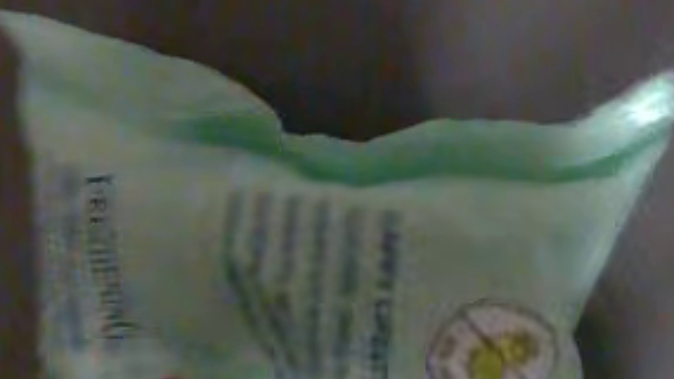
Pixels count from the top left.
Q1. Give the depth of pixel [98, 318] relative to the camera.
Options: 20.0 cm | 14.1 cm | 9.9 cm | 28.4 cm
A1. 9.9 cm

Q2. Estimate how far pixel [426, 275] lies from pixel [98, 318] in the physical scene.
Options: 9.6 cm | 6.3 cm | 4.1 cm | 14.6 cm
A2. 4.1 cm

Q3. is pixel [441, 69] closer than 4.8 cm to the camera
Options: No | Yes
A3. No

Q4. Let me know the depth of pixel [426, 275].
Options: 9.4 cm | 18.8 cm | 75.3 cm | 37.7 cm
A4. 9.4 cm

